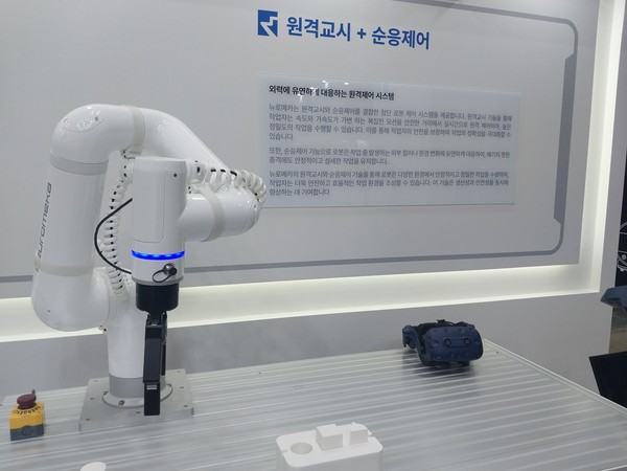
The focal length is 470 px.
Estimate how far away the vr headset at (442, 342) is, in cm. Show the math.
Edges: (402, 343), (483, 343)
Physical span ~ 28.8 cm
Apparent span = 483 - 402 = 81 px
Depth = focal length * physical span / apparent span = 470 * 28.8 / 81 = 167.1 cm
